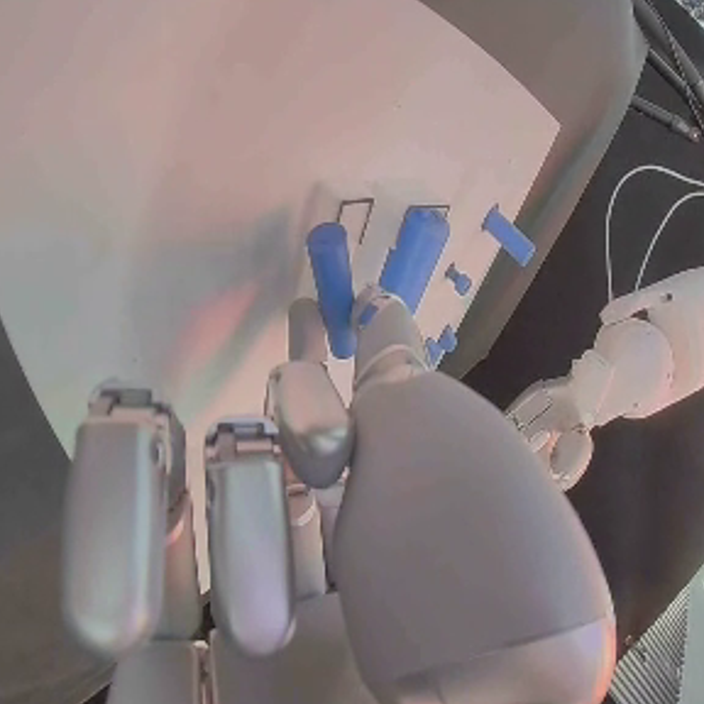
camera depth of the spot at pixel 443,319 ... 32.2 cm
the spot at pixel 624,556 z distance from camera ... 73.7 cm
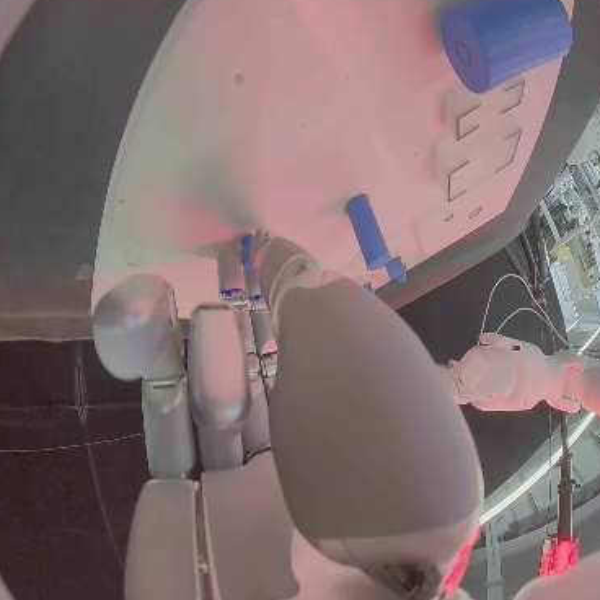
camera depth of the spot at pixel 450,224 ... 22.9 cm
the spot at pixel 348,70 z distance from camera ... 7.4 cm
